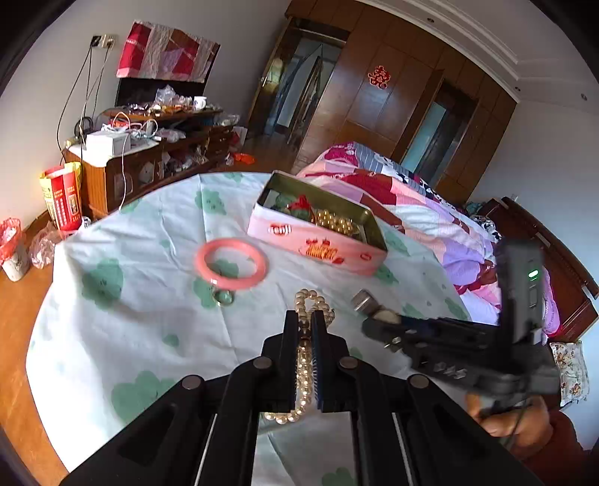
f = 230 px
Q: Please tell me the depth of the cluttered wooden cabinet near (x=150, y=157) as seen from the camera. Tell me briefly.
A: The cluttered wooden cabinet near (x=150, y=157) appears at a camera distance of 0.965 m.
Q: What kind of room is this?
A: A bedroom
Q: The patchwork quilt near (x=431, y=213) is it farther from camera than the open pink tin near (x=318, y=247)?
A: Yep.
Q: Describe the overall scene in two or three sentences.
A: A black gripper reaches over a cloth-covered table, holding or touching a string of pearl-like beads, with a pink ring-shaped object and an open pink box nearby. A second black gripper device is on the right with a hand beside it. Behind the table are a bed with colorful bedding, a cluttered wooden cabinet and brown wood-paneled walls.
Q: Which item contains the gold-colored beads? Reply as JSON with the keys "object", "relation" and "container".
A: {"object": "gold-colored beads", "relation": "in", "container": "open pink box"}
